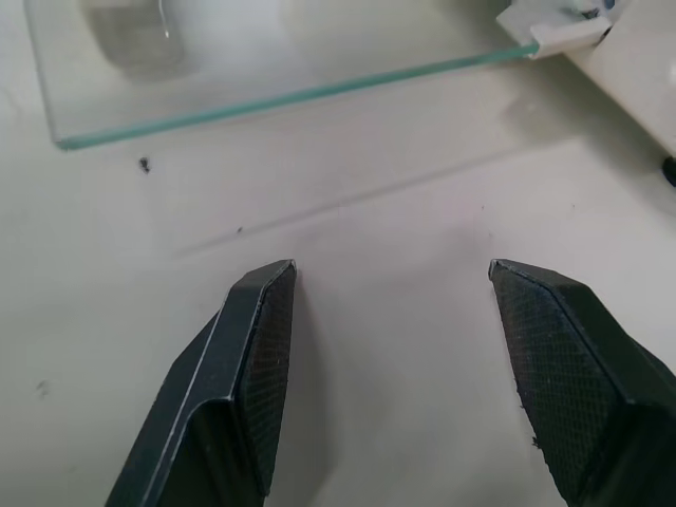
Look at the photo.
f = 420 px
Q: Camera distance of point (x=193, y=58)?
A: Point (x=193, y=58) lies at roughly 142 millimeters from the camera.
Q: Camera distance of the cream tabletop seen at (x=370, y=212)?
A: The cream tabletop seen at (x=370, y=212) lies at roughly 119 millimeters from the camera.
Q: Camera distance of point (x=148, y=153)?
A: Point (x=148, y=153) lies at roughly 119 millimeters from the camera.
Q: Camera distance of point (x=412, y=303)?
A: Point (x=412, y=303) lies at roughly 106 millimeters from the camera.
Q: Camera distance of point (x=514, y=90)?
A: Point (x=514, y=90) lies at roughly 148 millimeters from the camera.
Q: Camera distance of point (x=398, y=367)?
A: Point (x=398, y=367) lies at roughly 98 millimeters from the camera.
